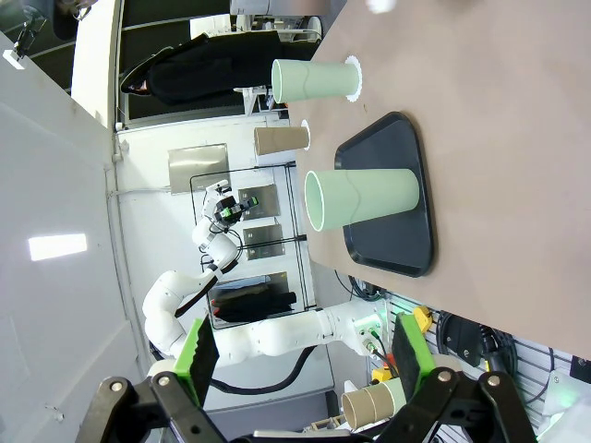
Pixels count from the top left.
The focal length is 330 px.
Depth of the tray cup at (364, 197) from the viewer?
Roughly 0.45 m from the viewpoint.
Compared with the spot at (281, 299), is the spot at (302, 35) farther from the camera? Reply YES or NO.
NO
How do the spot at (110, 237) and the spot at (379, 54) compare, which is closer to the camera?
The spot at (379, 54) is in front.
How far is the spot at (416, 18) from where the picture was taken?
About 0.39 m from the camera.
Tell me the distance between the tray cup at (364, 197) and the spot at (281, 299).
My estimate is 3.56 m.
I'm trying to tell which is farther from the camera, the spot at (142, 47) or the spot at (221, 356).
The spot at (142, 47) is further away.
